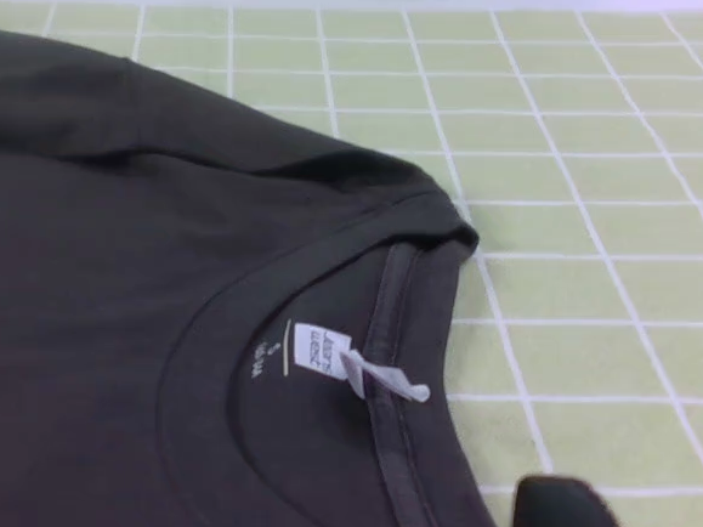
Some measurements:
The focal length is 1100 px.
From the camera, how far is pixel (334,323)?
38.2 centimeters
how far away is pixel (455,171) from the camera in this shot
47.1 centimeters
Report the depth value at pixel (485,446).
34.2 centimeters
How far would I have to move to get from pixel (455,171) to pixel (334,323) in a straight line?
11.9 centimeters
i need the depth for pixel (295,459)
33.1 centimeters
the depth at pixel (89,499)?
31.3 centimeters
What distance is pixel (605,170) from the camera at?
48.1 centimeters
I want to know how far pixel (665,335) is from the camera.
39.2 centimeters
